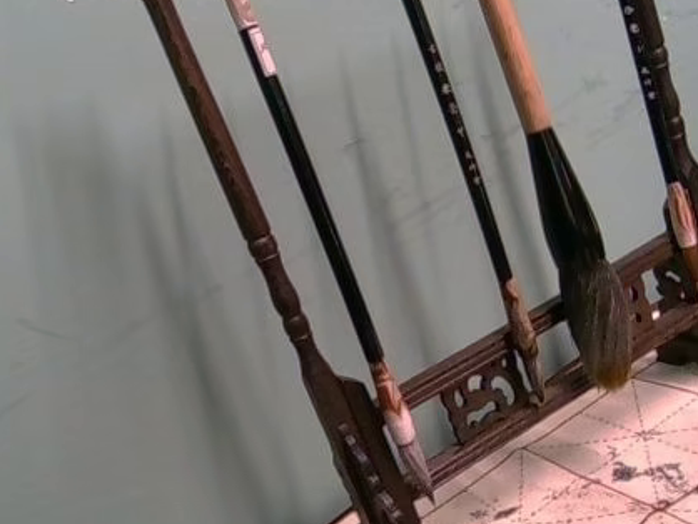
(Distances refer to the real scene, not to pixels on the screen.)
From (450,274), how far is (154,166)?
0.674 feet

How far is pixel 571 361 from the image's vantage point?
368 mm

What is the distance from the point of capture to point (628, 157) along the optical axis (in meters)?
0.501

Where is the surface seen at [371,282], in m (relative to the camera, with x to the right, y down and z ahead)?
(0.013, 0.013, 0.427)

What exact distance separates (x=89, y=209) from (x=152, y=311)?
0.068 meters

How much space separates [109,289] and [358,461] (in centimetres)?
17.4

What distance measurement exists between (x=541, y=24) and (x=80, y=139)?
31.0 centimetres

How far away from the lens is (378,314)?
0.431 meters

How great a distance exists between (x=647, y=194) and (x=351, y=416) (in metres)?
0.336

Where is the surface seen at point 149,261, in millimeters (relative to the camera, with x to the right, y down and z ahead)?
(-115, -1, 368)

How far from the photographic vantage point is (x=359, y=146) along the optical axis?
412 mm

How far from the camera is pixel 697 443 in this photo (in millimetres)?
314

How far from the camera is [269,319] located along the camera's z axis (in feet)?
1.327

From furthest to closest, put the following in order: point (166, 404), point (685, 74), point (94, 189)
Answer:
1. point (685, 74)
2. point (166, 404)
3. point (94, 189)

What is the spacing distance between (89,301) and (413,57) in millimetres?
246

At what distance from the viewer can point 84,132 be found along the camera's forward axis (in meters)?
0.344

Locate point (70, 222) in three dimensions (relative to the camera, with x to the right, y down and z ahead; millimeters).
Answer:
(-153, -22, 348)

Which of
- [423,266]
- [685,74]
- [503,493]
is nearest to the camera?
[503,493]

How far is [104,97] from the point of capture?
0.346 m

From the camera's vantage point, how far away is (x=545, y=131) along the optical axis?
1.027 ft

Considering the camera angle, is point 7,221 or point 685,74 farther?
point 685,74

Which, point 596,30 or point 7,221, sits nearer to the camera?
point 7,221

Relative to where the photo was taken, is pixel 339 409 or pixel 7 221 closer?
pixel 339 409
